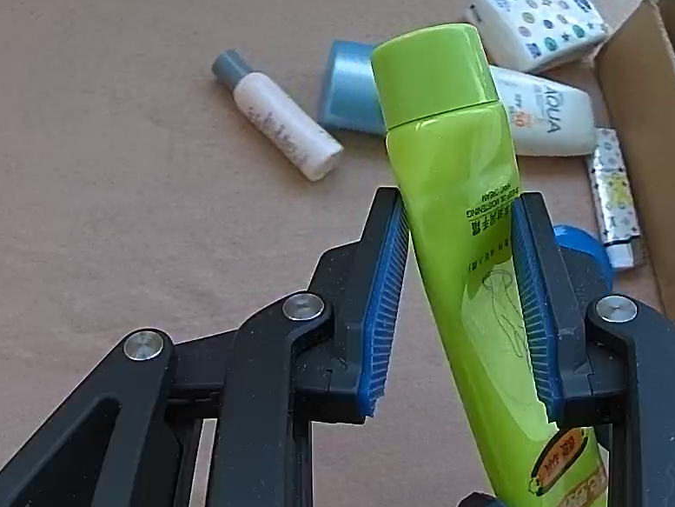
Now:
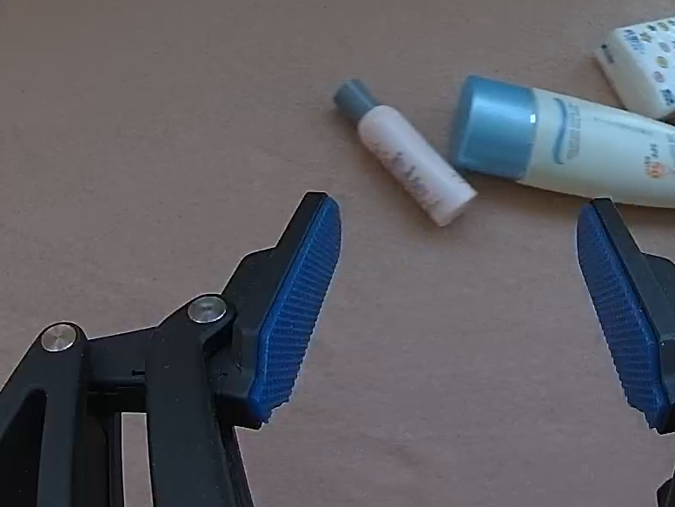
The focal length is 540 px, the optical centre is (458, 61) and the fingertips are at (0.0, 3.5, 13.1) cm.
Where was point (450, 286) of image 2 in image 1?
[324, 236]
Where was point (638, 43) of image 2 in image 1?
[504, 1]
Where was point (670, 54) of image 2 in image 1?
[537, 10]
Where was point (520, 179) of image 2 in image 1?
[385, 134]
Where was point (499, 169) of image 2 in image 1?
[364, 125]
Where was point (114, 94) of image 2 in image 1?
[23, 82]
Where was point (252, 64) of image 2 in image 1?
[142, 44]
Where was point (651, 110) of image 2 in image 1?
[518, 64]
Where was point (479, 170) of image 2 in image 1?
[346, 126]
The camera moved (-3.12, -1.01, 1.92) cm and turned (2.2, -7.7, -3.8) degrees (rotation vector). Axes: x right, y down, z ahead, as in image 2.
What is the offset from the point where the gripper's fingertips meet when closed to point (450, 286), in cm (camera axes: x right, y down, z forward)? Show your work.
Match in image 1: (324, 236)
Lens distortion: too large to triangulate
Estimated depth ≈ 21.8 cm
Right of the camera ≈ -0.3 cm
Down from the camera ≈ 9.7 cm
From the fingertips = (right, down, depth) − fingertips = (-0.3, 9.7, 21.8) − (0.0, 3.5, 13.1) = (-0.3, 6.2, 8.7) cm
Between the fingers? no
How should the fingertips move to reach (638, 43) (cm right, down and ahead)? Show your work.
Match in image 1: (504, 1)
Lens distortion: too large to triangulate
Estimated depth ≈ 30.0 cm
Right of the camera ≈ 10.5 cm
Down from the camera ≈ -1.1 cm
From the fingertips = (right, down, depth) − fingertips = (10.5, -1.1, 30.0) − (0.0, 3.5, 13.1) = (10.5, -4.6, 16.9) cm
Between the fingers? no
